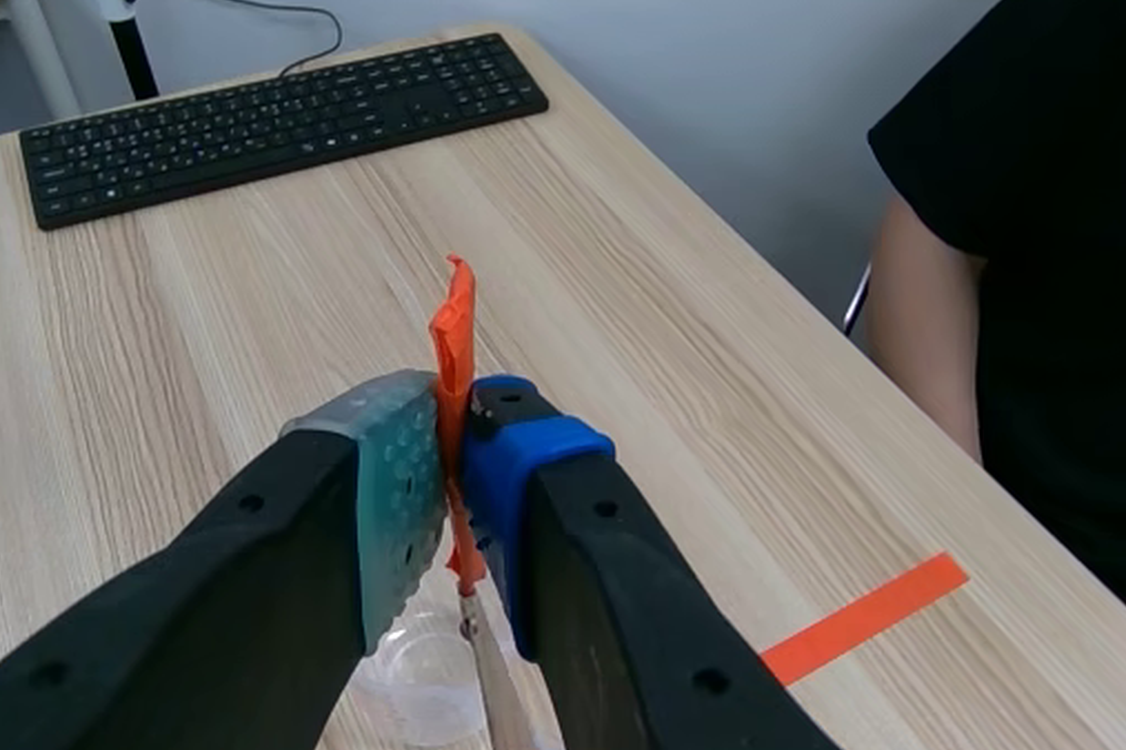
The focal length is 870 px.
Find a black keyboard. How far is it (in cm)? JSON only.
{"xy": [149, 154], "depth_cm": 69.2}
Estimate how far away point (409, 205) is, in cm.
68.4
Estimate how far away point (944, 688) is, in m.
0.442
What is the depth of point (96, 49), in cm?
103.6
